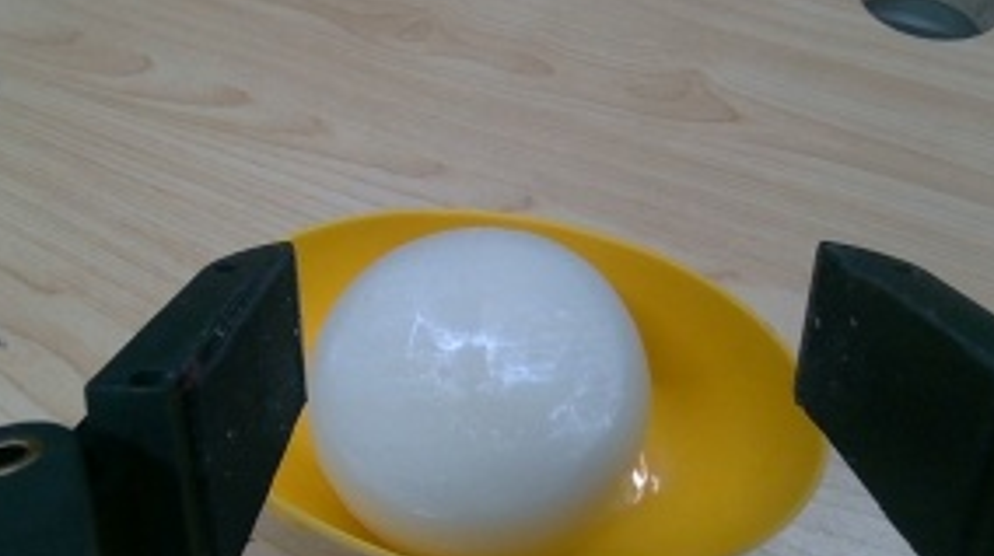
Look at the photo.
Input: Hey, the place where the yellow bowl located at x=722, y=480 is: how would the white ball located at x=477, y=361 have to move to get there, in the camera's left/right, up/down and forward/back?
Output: 4.7 cm to the right, 2.5 cm down and 1.0 cm forward
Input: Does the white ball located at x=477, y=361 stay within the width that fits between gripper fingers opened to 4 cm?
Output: nope
